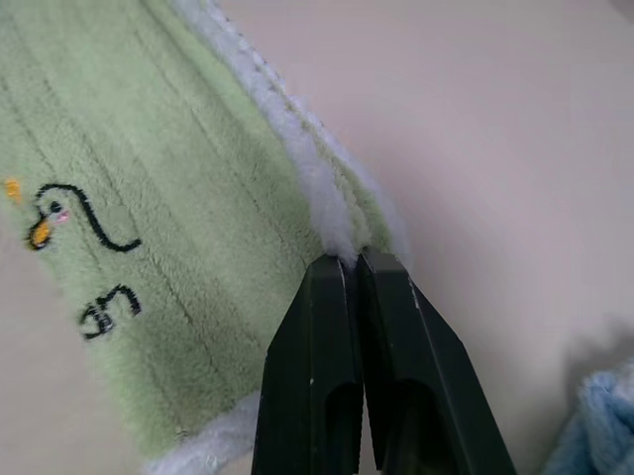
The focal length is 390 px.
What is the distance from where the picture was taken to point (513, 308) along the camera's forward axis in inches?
6.24

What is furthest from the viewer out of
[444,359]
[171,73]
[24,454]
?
[171,73]

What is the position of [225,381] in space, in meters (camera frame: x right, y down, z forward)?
(-0.021, 0.035, 0.095)

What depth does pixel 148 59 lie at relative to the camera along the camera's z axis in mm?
134

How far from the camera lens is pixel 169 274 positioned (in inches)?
4.22

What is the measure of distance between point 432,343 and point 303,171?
0.212 feet

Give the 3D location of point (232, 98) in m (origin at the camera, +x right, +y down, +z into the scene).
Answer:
(-0.025, -0.045, 0.126)

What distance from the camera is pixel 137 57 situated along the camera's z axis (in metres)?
0.135

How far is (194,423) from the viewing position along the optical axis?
0.300 ft

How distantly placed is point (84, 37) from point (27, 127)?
4.0cm

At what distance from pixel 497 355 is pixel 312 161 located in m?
0.103

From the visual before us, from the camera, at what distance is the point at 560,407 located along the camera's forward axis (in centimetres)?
14.5

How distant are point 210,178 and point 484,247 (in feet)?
0.386

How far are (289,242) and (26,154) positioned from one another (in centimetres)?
8.8

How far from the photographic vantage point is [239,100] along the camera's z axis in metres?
0.125

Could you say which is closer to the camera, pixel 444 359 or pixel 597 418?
pixel 444 359

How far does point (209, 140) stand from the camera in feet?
0.400

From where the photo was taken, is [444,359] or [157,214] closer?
[444,359]

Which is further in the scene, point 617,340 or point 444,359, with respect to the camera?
point 617,340

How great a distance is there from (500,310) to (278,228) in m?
0.102

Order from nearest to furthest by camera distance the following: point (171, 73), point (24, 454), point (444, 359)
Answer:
point (444, 359), point (24, 454), point (171, 73)

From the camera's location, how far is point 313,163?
0.372 ft

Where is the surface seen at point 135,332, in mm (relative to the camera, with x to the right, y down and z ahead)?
(-45, 24, 101)
